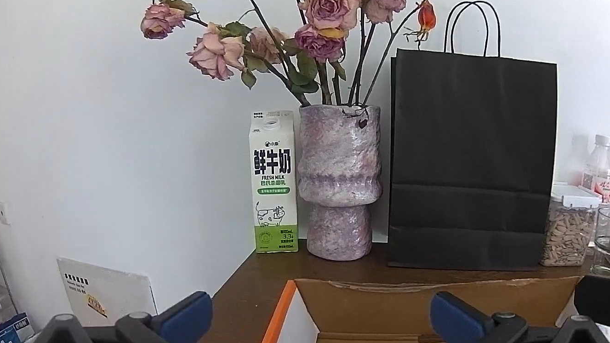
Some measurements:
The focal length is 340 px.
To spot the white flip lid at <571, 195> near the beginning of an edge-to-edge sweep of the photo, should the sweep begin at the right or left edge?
right

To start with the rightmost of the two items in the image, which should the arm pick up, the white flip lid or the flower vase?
the white flip lid

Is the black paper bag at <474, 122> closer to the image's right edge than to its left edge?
yes

